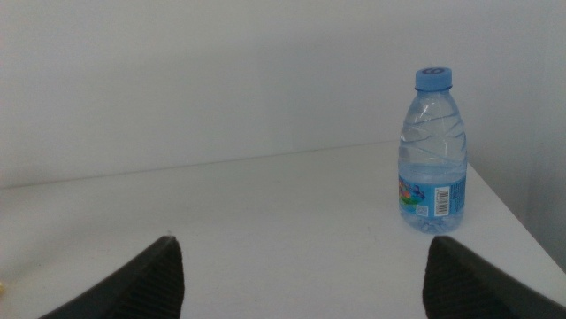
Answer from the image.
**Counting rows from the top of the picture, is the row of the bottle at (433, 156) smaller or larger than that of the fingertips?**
Smaller

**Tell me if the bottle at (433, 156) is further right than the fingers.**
Yes

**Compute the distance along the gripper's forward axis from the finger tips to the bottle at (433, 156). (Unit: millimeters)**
257 millimeters

